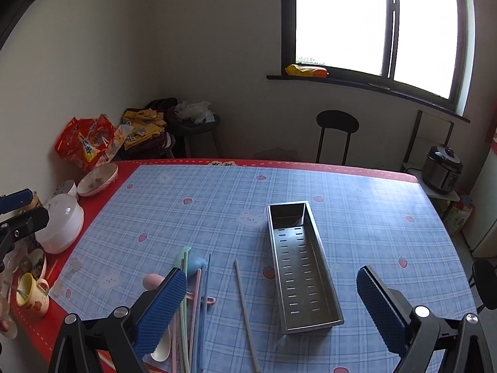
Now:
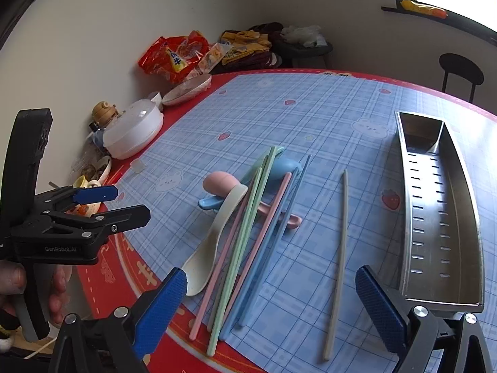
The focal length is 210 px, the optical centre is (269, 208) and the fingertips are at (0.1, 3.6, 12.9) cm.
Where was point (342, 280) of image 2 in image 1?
[250, 329]
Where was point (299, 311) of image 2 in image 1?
[232, 351]
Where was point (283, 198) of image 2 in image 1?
[200, 287]
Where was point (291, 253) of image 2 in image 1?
[214, 320]
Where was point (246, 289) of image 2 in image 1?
[196, 348]
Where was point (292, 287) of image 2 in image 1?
[222, 339]
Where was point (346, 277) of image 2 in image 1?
[251, 326]
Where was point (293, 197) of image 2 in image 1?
[206, 284]
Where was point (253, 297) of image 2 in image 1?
[202, 351]
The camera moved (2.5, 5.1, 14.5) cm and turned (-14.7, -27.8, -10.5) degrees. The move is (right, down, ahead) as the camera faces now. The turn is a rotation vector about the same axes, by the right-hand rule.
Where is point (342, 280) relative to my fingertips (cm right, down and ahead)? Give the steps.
Same point in image 1: (250, 329)
Lens distortion: too large to triangulate
Estimated depth ≈ 19.2 cm
Right of the camera ≈ 7.3 cm
Down from the camera ≈ 7.3 cm
Offset = (right, down, depth) - fingertips = (7.3, 7.3, 19.2) - (0.1, 3.6, 12.9) = (7.2, 3.7, 6.3) cm
Between the fingers? no
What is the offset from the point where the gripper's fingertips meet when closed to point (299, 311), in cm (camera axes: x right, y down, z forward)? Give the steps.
Same point in image 1: (232, 351)
Lens distortion: too large to triangulate
Estimated depth ≈ 18.6 cm
Right of the camera ≈ 2.9 cm
Down from the camera ≈ 10.1 cm
Offset = (right, down, depth) - fingertips = (2.9, 10.1, 18.6) - (0.1, 3.6, 12.9) = (2.8, 6.5, 5.7) cm
Between the fingers? no
